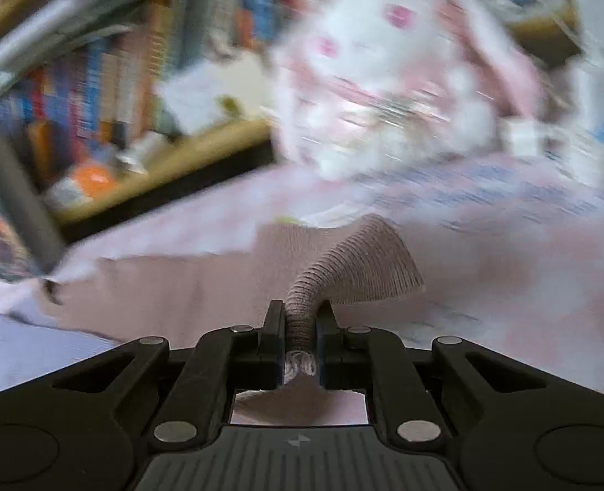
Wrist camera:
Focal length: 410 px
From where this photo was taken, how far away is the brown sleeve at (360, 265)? It's about 16.1 centimetres away.
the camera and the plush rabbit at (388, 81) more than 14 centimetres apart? Yes
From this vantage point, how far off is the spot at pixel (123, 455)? It's roughly 5.1 centimetres from the lens.
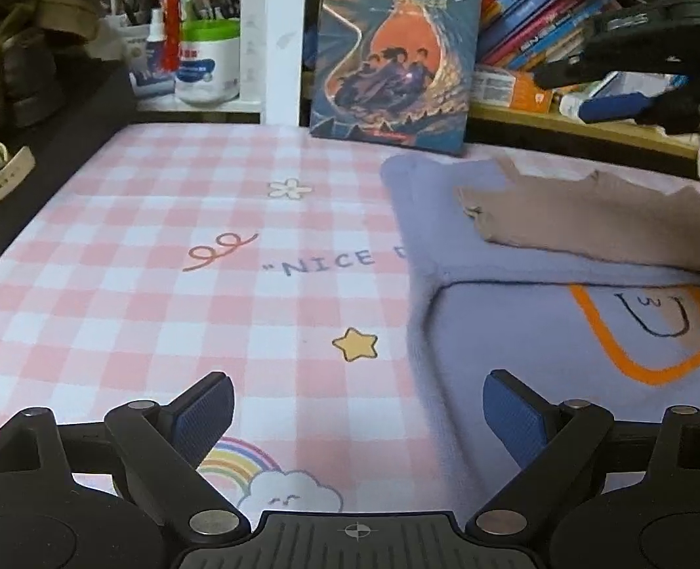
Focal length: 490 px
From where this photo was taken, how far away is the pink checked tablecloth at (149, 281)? It's about 30.1 centimetres away.
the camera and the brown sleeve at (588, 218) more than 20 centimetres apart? Yes
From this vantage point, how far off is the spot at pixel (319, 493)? It's roughly 20.0 centimetres from the lens.
